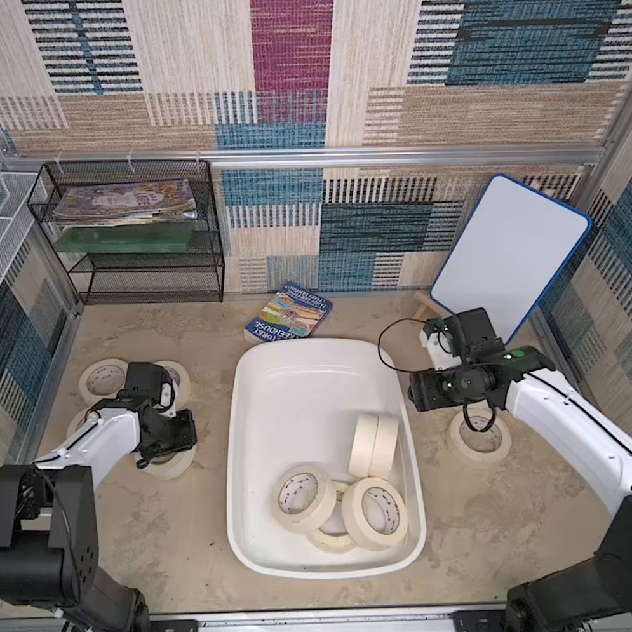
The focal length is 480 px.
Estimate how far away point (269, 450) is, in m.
0.94
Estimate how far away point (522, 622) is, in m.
0.66
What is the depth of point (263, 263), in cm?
120.1
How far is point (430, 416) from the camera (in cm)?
101.4
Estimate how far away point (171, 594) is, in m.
0.80
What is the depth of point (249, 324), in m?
1.14
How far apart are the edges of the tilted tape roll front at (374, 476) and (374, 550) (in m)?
0.12
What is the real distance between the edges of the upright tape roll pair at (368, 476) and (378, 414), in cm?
11.2
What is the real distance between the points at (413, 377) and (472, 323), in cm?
15.4
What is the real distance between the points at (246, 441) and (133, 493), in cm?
23.4
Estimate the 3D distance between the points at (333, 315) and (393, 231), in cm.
24.6
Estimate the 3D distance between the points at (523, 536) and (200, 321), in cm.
82.1
